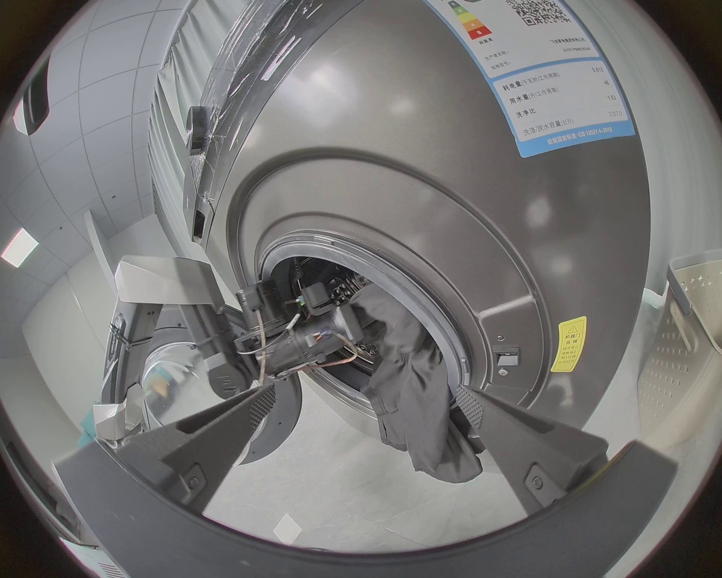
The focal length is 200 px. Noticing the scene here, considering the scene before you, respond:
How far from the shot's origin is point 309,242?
174mm

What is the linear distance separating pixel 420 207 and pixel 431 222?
1.1 cm

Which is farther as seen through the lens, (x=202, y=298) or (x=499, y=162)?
(x=202, y=298)

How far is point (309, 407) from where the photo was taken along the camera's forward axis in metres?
0.828

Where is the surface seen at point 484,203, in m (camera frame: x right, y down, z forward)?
(0.062, -0.043, 0.083)

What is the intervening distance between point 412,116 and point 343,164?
5.2 centimetres

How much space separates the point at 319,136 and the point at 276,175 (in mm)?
60

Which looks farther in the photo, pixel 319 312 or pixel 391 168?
pixel 319 312

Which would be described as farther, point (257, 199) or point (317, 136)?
point (257, 199)

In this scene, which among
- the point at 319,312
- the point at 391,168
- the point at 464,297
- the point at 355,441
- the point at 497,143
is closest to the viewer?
the point at 497,143

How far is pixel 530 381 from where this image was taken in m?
0.125

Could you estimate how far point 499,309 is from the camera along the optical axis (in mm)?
116

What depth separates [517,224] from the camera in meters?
0.079

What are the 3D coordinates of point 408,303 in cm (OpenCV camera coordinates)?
(3.7, 1.1, 15.2)

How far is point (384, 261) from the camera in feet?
0.479

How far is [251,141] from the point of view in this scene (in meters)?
0.128

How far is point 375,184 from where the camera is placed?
111 millimetres

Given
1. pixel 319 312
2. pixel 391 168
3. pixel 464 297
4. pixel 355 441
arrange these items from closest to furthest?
pixel 391 168, pixel 464 297, pixel 319 312, pixel 355 441

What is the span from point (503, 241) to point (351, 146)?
0.101 meters

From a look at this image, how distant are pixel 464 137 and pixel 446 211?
0.132ft

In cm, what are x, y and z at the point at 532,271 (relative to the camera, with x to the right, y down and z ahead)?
(9.5, -0.9, 8.7)

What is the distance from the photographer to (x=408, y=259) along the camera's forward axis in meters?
0.136

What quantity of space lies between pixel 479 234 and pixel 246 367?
0.276 metres
